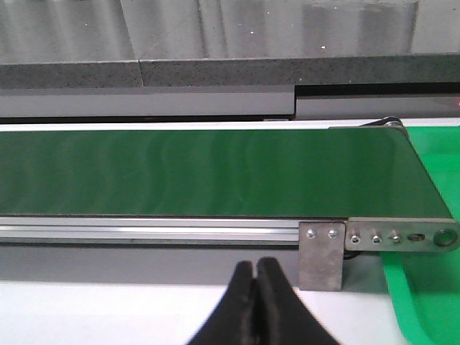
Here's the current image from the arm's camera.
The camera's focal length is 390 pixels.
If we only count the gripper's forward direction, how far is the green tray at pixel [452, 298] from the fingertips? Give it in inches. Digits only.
6
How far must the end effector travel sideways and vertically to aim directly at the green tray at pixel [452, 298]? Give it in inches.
right by 6 / down by 5
